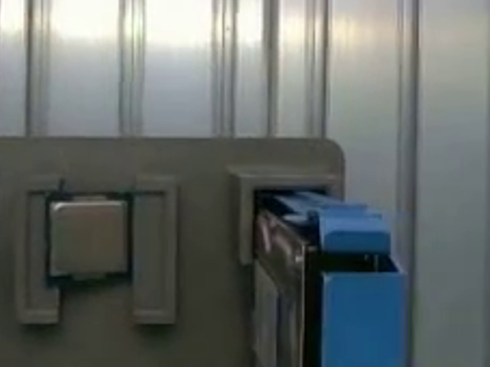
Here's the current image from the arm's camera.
(1) To bring the disk into the middle of the view after focusing on the small square chip at x=89, y=240, should I tell the operator to pan right or left?
Solution: Right.
(2) If you stood facing the lens, would the disk be on your right compared to the small square chip at x=89, y=240?
Solution: No.
